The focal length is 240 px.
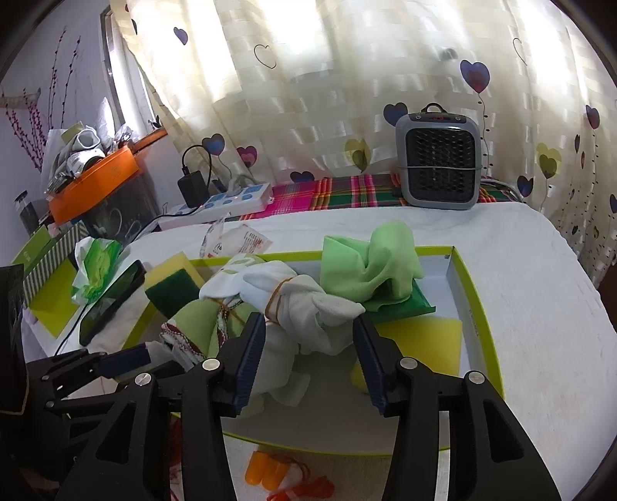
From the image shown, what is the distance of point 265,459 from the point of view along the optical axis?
0.100m

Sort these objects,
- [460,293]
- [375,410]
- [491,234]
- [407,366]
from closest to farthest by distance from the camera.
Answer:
[407,366]
[375,410]
[460,293]
[491,234]

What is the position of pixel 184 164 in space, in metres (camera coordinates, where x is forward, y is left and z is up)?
(0.404, 0.245, 0.188)

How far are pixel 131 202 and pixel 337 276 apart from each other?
0.598 m

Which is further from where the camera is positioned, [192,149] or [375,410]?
[192,149]

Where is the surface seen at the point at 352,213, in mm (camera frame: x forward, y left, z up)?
(318, -63, 62)

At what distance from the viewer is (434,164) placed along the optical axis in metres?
0.253

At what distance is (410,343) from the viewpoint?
4.69 inches

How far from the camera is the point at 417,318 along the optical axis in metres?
0.129

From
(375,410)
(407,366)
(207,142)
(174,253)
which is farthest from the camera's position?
(207,142)

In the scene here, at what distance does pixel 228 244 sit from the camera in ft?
0.935

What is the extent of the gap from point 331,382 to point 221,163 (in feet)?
1.446

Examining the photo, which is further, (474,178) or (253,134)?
(253,134)

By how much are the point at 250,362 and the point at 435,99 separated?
44.4 centimetres

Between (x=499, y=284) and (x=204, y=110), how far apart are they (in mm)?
520

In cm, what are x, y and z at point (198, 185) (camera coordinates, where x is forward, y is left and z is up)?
(41.8, 21.3, 14.3)

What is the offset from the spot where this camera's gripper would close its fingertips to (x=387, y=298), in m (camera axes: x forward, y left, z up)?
(0.004, -0.047, 0.013)

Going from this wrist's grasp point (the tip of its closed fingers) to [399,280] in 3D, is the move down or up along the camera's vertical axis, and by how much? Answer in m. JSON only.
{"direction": "up", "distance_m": 0.024}

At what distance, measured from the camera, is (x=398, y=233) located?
13.0cm

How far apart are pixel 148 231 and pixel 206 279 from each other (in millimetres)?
389

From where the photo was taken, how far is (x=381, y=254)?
0.124m

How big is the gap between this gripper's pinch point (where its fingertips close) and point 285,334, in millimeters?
15

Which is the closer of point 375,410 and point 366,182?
point 375,410

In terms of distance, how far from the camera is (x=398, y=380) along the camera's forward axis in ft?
0.230

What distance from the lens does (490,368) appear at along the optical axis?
0.095 m

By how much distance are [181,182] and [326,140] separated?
28.7 centimetres

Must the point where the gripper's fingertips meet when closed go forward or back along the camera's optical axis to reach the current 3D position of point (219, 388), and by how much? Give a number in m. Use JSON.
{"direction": "back", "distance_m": 0.061}
